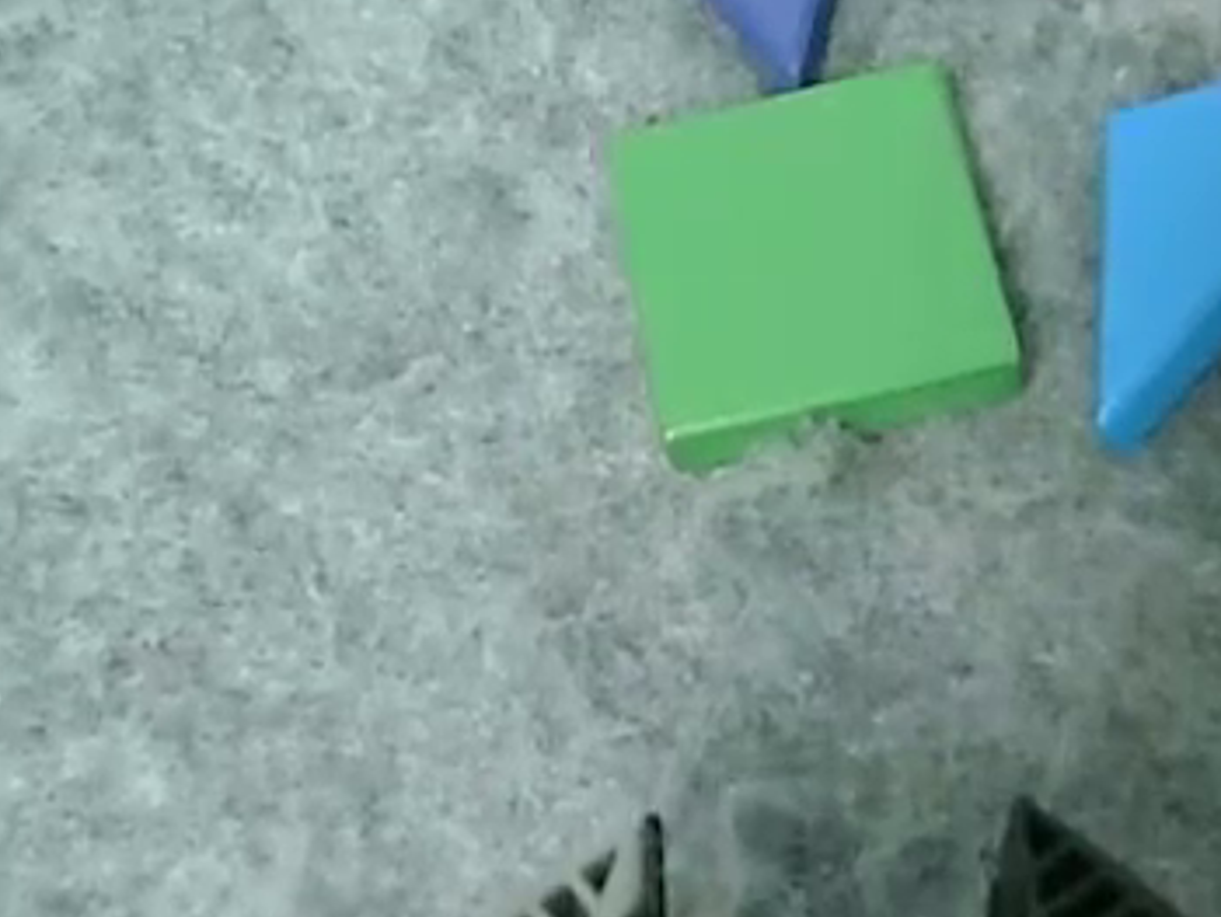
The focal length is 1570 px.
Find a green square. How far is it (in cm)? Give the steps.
Pixel: (807, 231)
Edges: (641, 308), (987, 225)
Apparent size = √((987 - 641)² + (308 - 225)²) = 356 px
Actual size ≈ 3.5 cm
Depth = focal length × actual size / apparent size = 1570 × 3.5 / 356 = 15.4 cm
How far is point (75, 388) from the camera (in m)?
0.169
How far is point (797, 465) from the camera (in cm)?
15.8
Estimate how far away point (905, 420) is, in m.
0.158
